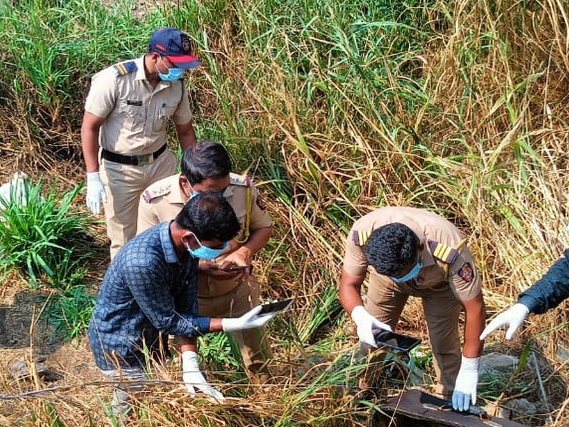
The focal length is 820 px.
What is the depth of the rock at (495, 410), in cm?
409.4
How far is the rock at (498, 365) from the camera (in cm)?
453.9
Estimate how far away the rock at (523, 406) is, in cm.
423.8
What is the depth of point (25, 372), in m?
4.578
